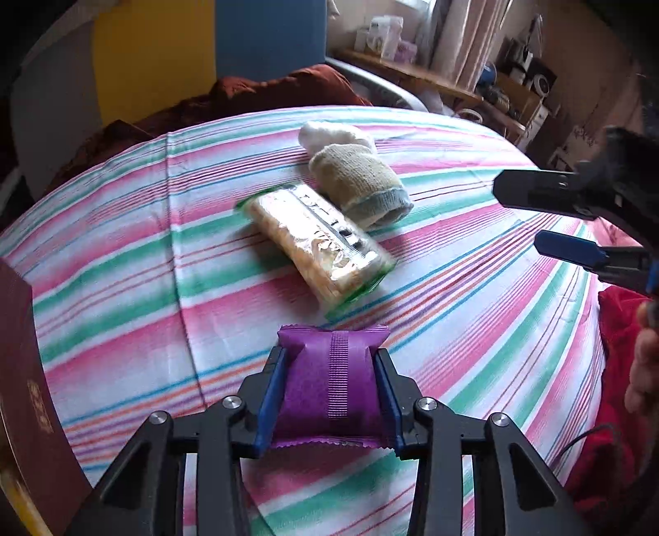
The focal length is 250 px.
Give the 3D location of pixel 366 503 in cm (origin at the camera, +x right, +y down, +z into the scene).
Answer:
(1.9, 10.7, 9.1)

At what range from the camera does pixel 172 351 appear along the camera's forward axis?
0.116 metres

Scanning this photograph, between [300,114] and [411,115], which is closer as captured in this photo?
[300,114]

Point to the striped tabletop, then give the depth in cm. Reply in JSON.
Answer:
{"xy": [474, 289], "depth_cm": 17.5}

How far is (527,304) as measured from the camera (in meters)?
0.177

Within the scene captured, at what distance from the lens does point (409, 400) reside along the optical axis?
7.6cm

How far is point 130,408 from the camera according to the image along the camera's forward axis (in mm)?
93

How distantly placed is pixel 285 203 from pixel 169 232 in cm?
8.8

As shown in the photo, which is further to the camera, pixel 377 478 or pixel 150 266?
pixel 150 266

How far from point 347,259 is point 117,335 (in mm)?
145

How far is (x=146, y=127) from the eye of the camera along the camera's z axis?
0.419 meters

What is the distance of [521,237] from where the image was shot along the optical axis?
0.231 m

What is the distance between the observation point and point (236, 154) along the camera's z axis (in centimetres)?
21.4

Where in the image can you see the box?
(24,391)

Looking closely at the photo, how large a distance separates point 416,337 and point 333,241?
7.6 cm

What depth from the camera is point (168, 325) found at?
122 millimetres

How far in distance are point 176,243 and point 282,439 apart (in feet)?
0.464

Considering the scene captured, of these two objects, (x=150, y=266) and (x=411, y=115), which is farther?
(x=411, y=115)

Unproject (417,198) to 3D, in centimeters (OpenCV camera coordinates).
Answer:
(8.6, -8.6, 22.2)
